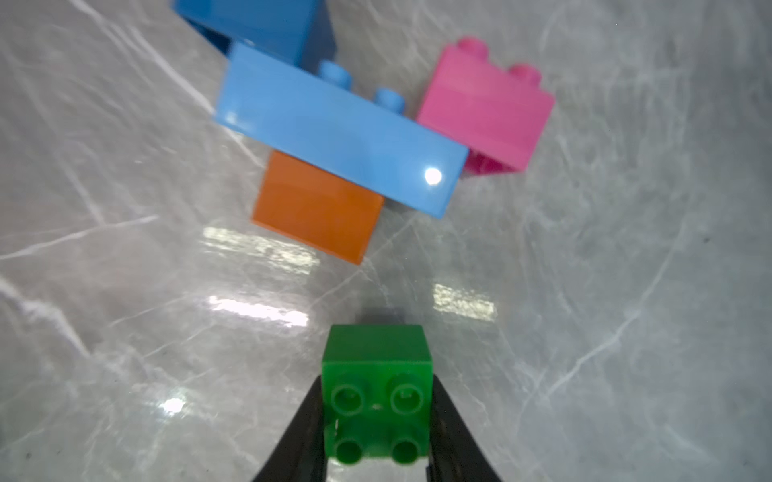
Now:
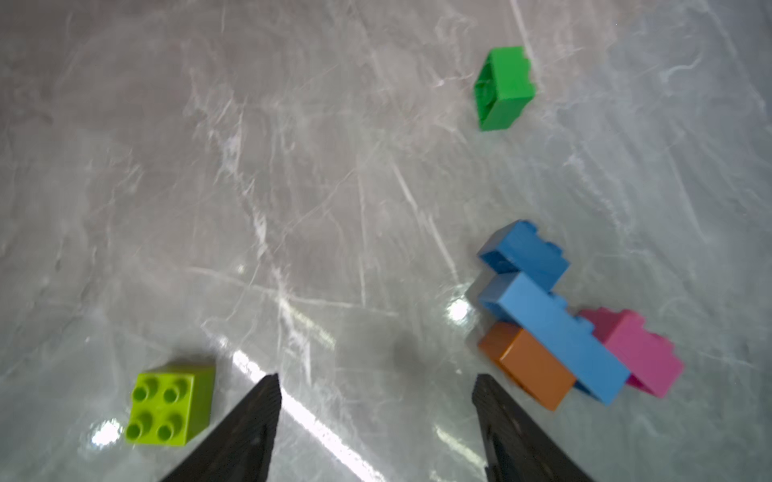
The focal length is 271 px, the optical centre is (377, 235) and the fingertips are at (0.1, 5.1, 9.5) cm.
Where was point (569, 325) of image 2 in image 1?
[355, 110]
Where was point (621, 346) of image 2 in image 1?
[448, 108]
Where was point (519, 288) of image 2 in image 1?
[239, 71]
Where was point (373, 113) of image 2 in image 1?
out of view
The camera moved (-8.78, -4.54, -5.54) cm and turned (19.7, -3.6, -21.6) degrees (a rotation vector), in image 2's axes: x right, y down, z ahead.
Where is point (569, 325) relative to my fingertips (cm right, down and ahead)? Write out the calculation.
Match in image 1: (355, 110)
Lens distortion: small
Without the rotation = (355, 110) rotated by (-19.7, 3.6, 21.6) degrees = (400, 213)
Disparity in x = 400 - 569 = -169 px
Pixels from centre = 400 - 377 = 23 px
Depth = (focal length × move right - pixels from centre × move ahead) / disparity = (271 × (-8.78) - 23 × (-5.54)) / (-169) = (-2379.38 - (-127.42)) / (-169) = -2251.96 / (-169) = 13.3 cm
Right of the camera ≈ 9.5 cm
Down from the camera ≈ 4.1 cm
Offset = (right, down, depth) - fingertips = (9.5, 4.1, 13.3) - (0.1, 5.1, 9.5) = (9.4, -1.0, 3.8) cm
Between the fingers? no
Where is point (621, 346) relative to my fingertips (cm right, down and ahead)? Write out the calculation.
Match in image 1: (448, 108)
Lens distortion: small
Without the rotation = (448, 108) rotated by (-19.7, 3.6, 21.6) degrees = (483, 241)
Disparity in x = 483 - 621 = -138 px
Pixels from centre = 483 - 377 = 106 px
Depth = (focal length × move right - pixels from centre × move ahead) / disparity = (271 × (-8.78) - 106 × (-5.54)) / (-138) = (-2379.38 - (-587.24)) / (-138) = -1792.14 / (-138) = 13.0 cm
Right of the camera ≈ 11.8 cm
Down from the camera ≈ 5.0 cm
Offset = (right, down, depth) - fingertips = (11.8, 5.0, 13.0) - (0.1, 5.1, 9.5) = (11.7, -0.1, 3.5) cm
Between the fingers? no
